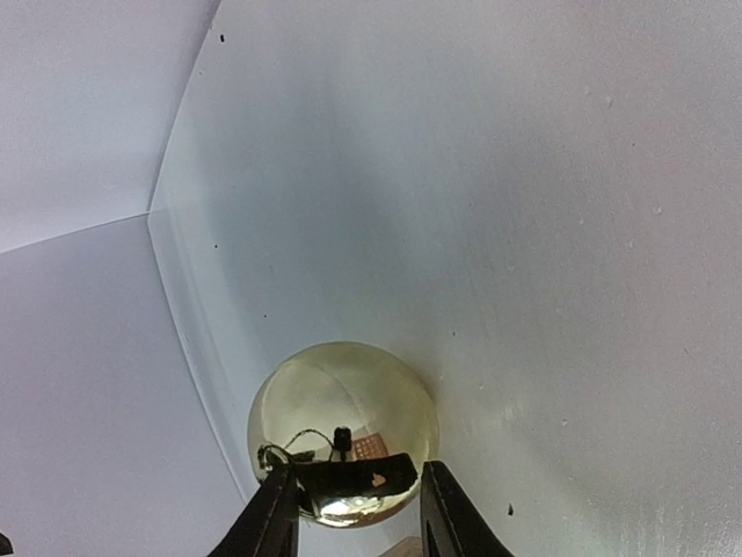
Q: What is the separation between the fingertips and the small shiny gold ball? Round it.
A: 2 centimetres.
